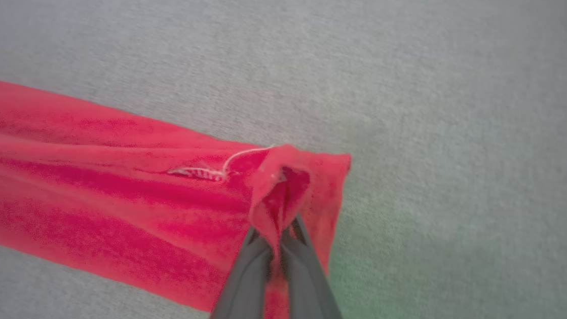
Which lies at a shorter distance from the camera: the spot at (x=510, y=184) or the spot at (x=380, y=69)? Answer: The spot at (x=510, y=184).
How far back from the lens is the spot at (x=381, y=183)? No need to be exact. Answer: 16 centimeters.
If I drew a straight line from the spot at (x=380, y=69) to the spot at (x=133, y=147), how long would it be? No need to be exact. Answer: 18 centimeters.
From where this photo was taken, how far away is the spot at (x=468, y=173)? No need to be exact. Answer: 16 centimeters.
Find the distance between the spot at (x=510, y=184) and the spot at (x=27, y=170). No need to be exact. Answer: 32 centimeters.
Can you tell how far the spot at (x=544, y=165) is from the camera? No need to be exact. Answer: 16 centimeters.
